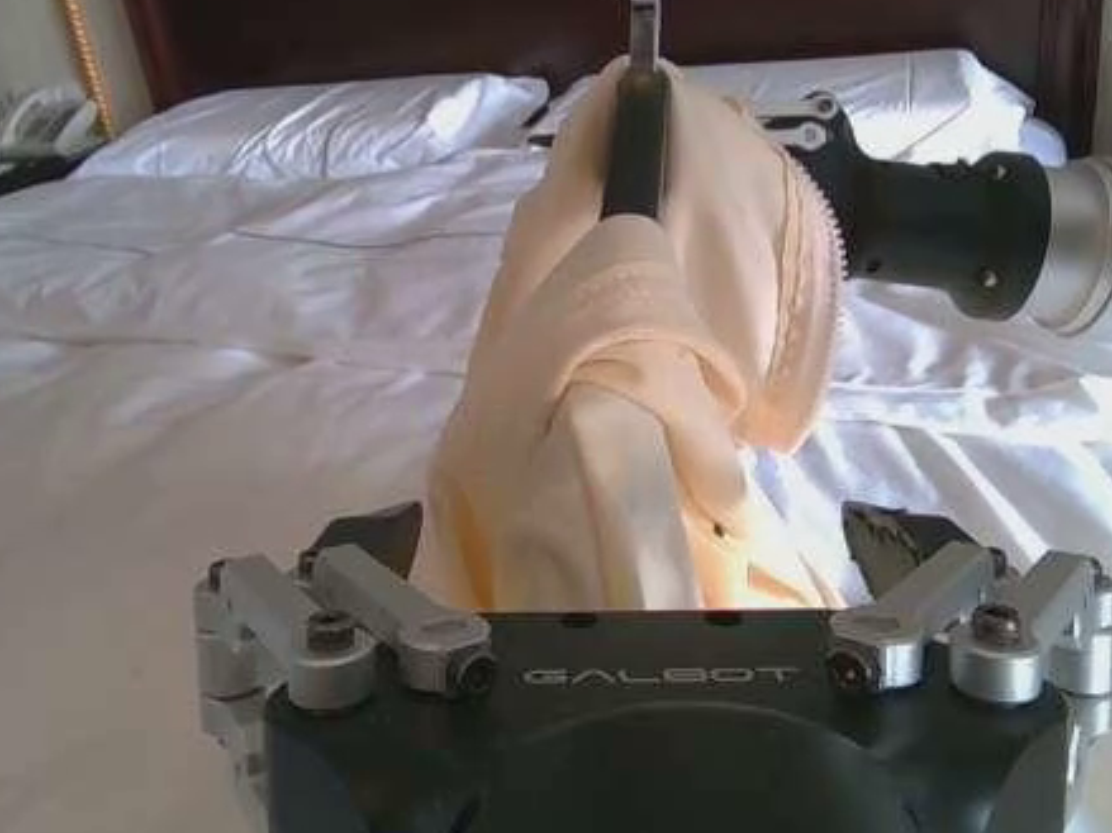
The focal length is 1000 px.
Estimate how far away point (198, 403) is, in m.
0.907
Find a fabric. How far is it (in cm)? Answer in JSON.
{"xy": [350, 130], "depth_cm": 170.4}
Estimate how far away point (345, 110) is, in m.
1.789
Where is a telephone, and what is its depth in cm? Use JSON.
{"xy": [51, 120], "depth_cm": 216.0}
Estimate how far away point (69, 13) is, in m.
2.277
